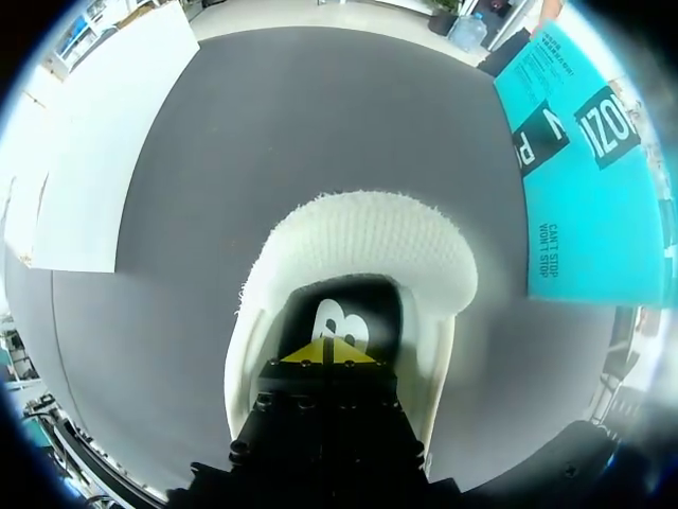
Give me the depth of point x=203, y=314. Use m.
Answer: About 0.136 meters.
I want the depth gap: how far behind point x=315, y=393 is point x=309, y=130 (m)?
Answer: About 0.080 meters.
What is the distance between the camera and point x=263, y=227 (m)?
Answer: About 0.143 meters.
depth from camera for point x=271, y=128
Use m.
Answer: About 0.148 meters.
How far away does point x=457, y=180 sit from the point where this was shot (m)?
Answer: About 0.153 meters.
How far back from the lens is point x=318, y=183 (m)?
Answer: About 0.146 meters.
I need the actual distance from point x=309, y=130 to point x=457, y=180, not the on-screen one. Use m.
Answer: About 0.122 meters.
